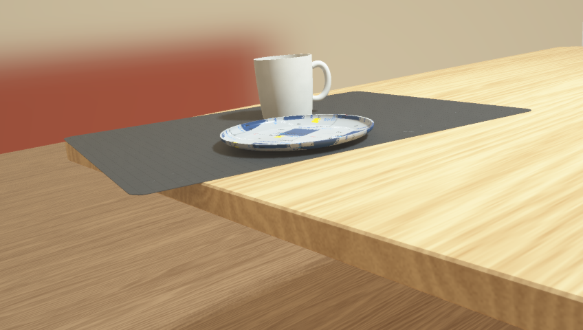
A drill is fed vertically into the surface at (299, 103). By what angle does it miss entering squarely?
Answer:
84 degrees
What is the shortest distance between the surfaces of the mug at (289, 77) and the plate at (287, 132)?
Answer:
6.0 cm
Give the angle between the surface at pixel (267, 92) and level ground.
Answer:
86 degrees
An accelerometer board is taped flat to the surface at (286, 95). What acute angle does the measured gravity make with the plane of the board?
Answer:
5 degrees
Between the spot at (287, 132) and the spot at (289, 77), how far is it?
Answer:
13.0 cm
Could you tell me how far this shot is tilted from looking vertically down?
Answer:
76 degrees
